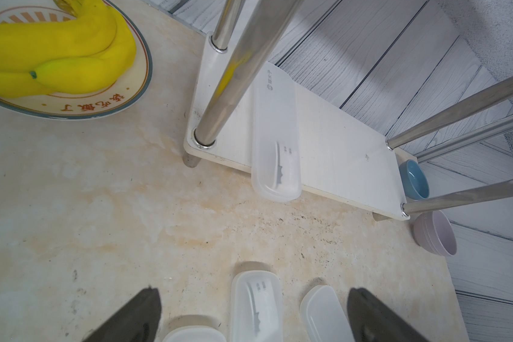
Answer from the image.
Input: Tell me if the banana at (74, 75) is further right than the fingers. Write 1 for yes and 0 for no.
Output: 0
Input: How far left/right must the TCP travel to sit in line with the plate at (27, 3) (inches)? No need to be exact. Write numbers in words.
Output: left ten inches
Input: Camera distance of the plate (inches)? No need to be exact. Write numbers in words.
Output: ten inches
